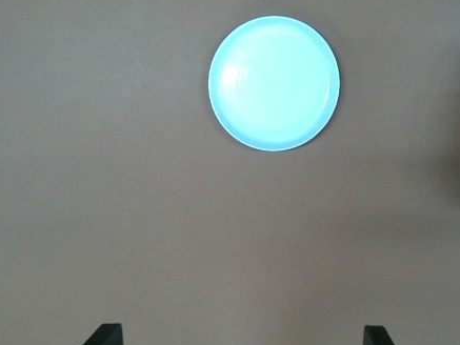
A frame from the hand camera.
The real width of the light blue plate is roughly 18.4 cm.
